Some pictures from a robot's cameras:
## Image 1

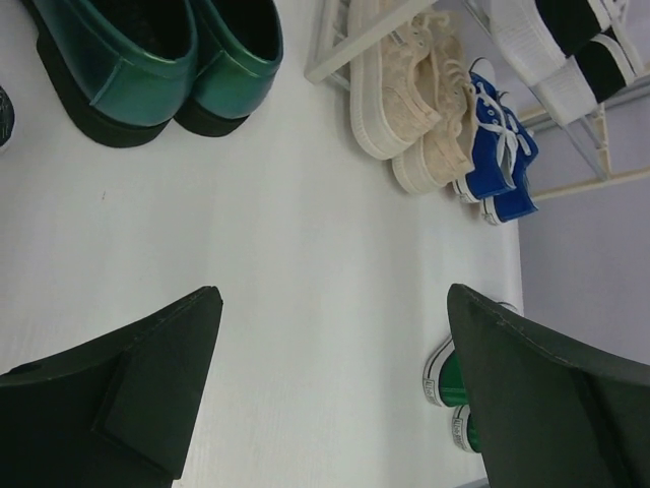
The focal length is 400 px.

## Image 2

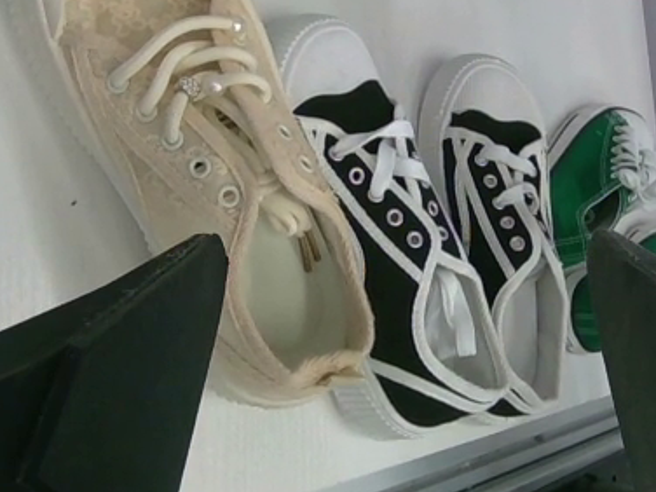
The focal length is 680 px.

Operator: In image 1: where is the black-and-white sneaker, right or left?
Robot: right
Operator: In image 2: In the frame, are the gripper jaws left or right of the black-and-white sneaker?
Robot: left
